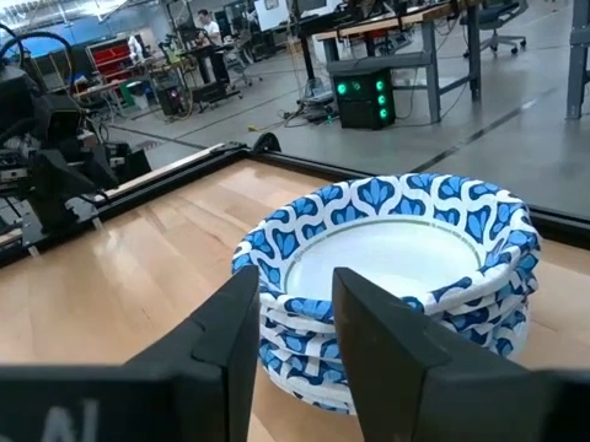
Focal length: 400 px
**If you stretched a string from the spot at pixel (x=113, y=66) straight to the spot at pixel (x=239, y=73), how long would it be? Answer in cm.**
164 cm

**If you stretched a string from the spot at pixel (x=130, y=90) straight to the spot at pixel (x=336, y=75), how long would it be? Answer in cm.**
288 cm

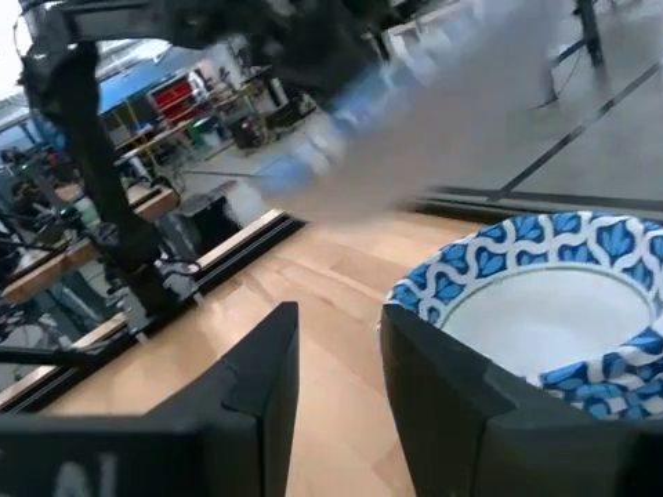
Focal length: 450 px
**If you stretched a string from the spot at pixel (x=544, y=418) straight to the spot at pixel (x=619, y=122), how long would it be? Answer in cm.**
286 cm

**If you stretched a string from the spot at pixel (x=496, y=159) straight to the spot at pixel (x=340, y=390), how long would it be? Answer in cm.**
255 cm

